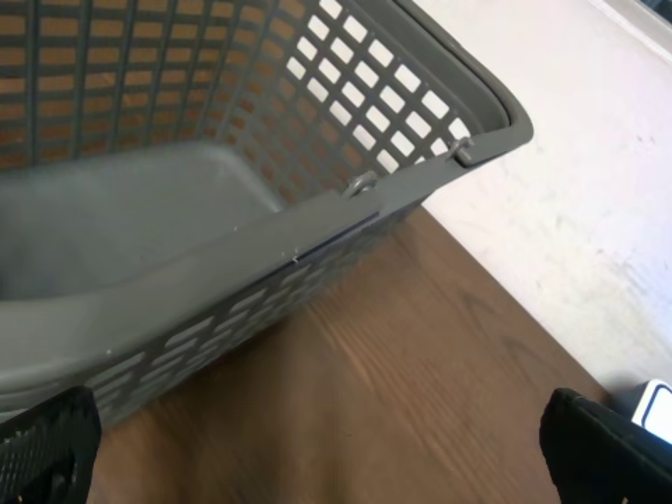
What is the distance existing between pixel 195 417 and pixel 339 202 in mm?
276

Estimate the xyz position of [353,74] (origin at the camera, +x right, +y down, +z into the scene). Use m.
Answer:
(0.016, -0.165, 0.423)

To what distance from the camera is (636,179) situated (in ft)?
1.92

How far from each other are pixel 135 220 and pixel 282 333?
17.8cm

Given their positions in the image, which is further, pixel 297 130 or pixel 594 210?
pixel 594 210

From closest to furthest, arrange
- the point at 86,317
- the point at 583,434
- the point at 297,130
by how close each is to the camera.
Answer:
the point at 583,434 < the point at 86,317 < the point at 297,130

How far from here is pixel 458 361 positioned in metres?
0.56

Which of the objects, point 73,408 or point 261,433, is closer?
point 73,408

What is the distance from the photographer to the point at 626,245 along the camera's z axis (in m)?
0.62

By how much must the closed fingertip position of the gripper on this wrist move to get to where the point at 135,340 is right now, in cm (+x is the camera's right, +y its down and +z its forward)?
(-4.5, -1.2, 1.4)

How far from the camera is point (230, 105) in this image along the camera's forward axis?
1.627ft

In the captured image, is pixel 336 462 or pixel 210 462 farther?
pixel 336 462

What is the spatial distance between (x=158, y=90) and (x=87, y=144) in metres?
0.08

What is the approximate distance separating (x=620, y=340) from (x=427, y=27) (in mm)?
530

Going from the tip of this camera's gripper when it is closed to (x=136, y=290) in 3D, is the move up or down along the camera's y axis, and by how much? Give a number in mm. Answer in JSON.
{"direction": "up", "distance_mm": 24}

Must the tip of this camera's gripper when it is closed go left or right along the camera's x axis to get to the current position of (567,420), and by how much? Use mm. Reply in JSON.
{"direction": "right", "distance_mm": 48}

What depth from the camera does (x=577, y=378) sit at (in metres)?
0.67

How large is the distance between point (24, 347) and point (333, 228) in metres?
0.09

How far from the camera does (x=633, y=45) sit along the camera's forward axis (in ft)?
1.80

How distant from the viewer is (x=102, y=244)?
38.8 cm

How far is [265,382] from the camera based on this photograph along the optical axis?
413 mm

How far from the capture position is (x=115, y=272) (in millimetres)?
377

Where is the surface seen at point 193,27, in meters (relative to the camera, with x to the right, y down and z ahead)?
(-0.128, -0.201, 0.401)

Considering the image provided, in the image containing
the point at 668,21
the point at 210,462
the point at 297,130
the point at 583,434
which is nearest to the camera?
the point at 583,434

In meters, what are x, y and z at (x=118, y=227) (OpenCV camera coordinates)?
(-0.197, -0.022, 0.404)

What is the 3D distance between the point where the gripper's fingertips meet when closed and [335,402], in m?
0.36

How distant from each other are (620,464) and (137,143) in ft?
1.57
